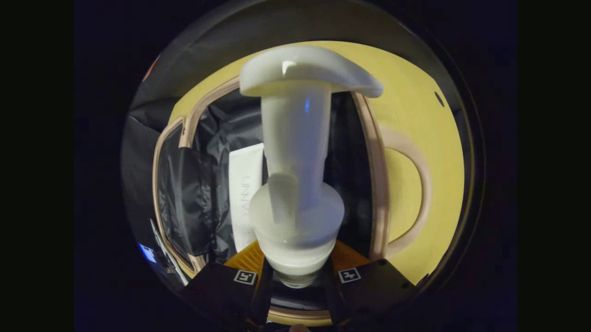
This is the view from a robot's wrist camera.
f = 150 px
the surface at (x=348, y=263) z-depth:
77 mm
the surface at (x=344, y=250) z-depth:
95 mm
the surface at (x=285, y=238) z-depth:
62 mm
